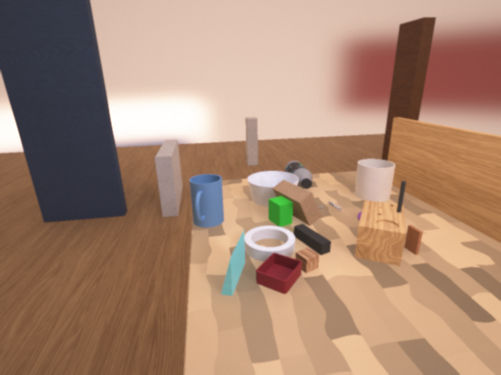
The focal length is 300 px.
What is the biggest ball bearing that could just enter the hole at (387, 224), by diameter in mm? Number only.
39
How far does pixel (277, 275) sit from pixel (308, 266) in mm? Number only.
56
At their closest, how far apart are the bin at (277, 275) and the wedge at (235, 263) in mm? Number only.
31
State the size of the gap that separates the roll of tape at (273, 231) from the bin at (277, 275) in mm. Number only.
7
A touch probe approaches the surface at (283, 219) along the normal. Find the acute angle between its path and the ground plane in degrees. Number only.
0
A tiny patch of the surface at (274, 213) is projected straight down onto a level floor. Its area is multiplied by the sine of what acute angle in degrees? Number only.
0
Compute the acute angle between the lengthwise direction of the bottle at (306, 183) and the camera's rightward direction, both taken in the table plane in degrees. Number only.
83
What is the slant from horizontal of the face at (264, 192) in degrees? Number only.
78
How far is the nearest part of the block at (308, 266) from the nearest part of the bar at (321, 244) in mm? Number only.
34
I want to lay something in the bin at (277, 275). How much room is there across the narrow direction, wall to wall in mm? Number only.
52
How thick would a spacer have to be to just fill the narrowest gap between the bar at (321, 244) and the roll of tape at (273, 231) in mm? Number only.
20
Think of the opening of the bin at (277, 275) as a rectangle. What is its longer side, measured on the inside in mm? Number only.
61
